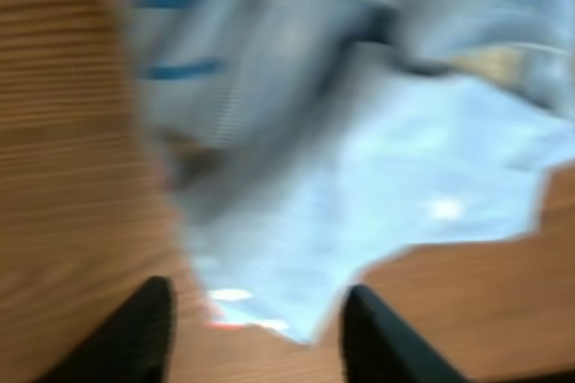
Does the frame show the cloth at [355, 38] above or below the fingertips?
The cloth at [355, 38] appears above the fingertips in the frame.

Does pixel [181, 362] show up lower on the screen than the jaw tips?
Yep.

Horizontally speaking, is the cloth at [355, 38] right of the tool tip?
yep

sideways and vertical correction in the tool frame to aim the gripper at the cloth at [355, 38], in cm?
The in-plane displacement from the gripper axis to the cloth at [355, 38] amounts to 3.6 centimetres right and 2.6 centimetres up.

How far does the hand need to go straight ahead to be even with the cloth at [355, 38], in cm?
The gripper's remaining advance to be level with the cloth at [355, 38] is 10.3 centimetres.

